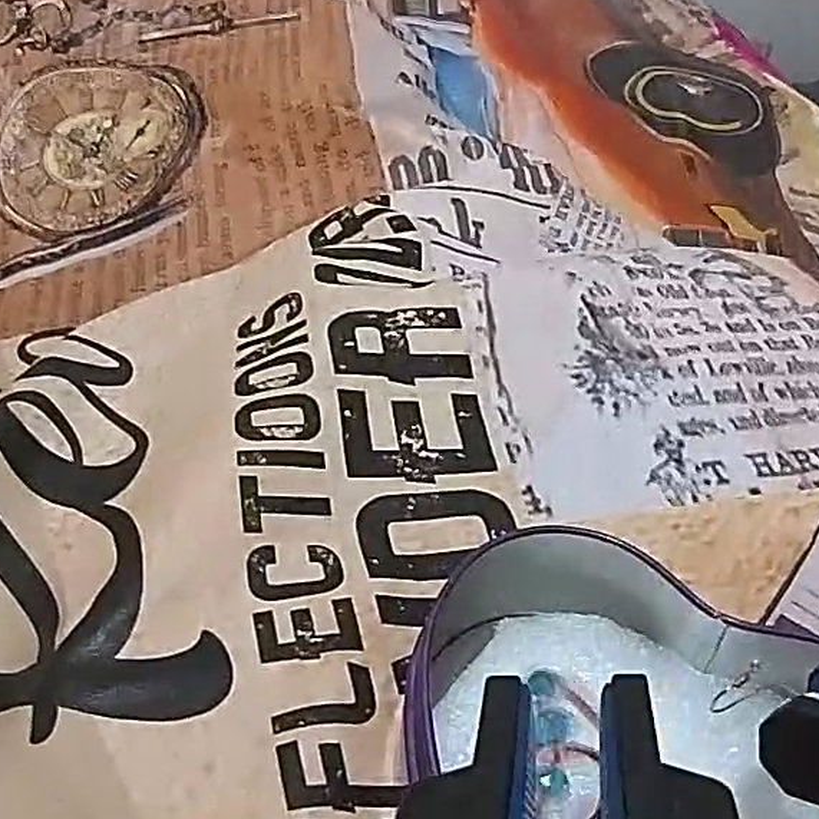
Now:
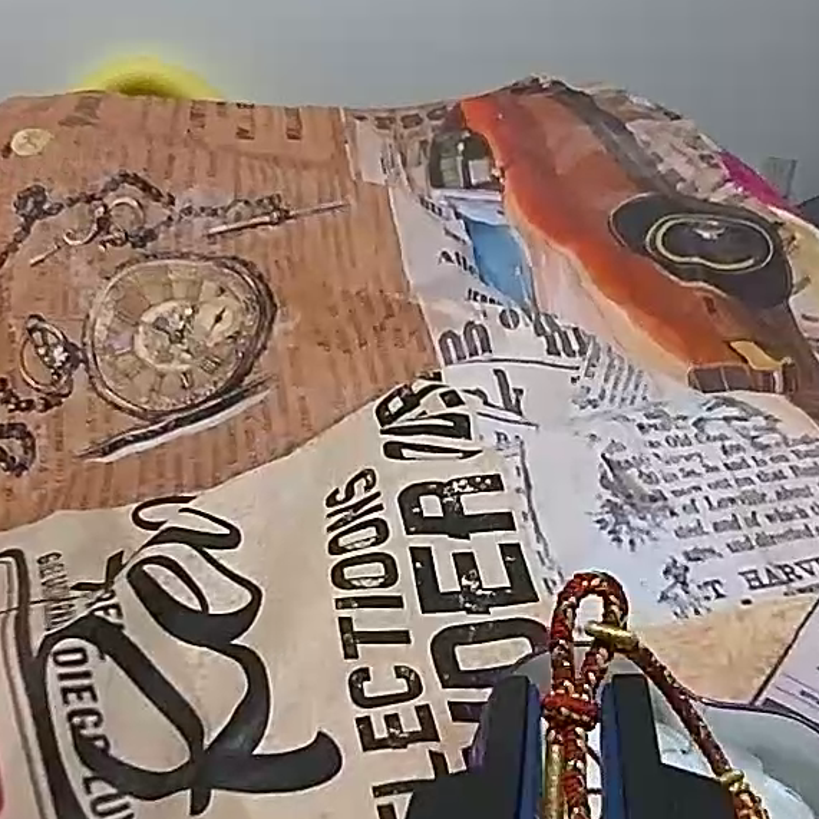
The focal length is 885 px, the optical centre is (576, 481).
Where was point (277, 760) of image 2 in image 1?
[147, 670]
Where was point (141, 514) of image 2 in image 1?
[27, 347]
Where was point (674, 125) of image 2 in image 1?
out of view
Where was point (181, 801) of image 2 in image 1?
[22, 720]
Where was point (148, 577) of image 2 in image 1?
[12, 417]
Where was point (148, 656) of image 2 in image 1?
[1, 517]
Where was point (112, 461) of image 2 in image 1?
[4, 287]
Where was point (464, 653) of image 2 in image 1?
[399, 532]
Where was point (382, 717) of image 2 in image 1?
[288, 614]
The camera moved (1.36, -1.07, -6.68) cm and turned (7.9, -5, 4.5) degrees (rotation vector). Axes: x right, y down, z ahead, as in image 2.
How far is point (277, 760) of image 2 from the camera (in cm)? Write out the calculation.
Same point in image 1: (147, 670)
Lens distortion: too large to triangulate
Depth ≈ 23.4 cm
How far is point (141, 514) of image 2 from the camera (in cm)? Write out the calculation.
Same point in image 1: (27, 347)
Lens distortion: too large to triangulate
Depth ≈ 42.1 cm
